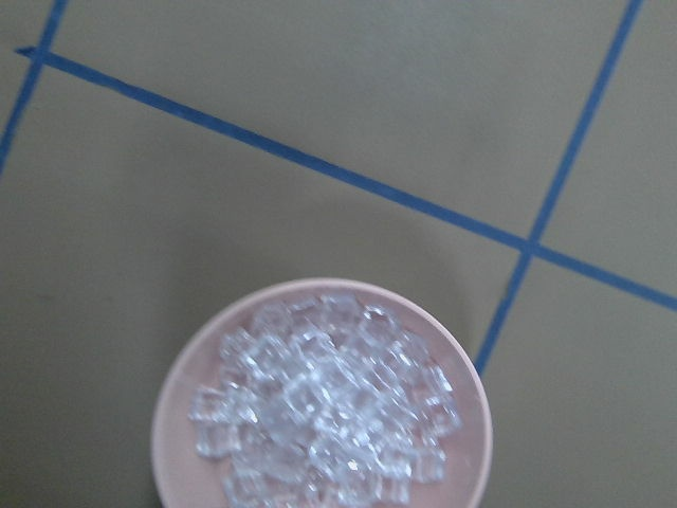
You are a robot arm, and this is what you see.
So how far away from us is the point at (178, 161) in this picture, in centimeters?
roughly 37.5 centimeters
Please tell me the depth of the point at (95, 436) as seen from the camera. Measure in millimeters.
roughly 387 millimeters
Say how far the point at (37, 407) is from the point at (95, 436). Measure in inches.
roughly 2.0 inches
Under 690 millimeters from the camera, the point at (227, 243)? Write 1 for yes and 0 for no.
1
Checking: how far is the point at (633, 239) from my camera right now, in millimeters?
roughly 390 millimeters
